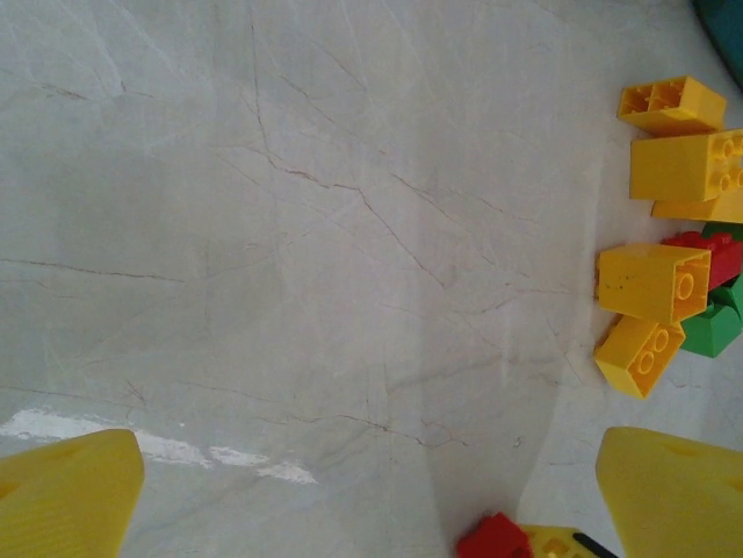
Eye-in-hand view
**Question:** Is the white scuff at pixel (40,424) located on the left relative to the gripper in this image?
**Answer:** Yes.

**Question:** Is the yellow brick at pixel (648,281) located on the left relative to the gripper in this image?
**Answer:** No.

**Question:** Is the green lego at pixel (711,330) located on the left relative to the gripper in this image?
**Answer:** No.

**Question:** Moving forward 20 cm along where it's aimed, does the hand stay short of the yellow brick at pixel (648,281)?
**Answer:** No.

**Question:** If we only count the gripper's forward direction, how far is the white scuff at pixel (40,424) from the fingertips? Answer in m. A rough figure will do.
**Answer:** Approx. 0.04 m.

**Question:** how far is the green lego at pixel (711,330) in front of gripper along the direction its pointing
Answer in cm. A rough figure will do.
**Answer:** That'd be 15 cm.

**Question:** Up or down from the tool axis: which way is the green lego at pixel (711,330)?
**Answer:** It's down.

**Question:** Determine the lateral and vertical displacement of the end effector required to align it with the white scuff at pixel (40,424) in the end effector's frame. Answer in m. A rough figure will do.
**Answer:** Shift 0.10 m left and 0.03 m down.

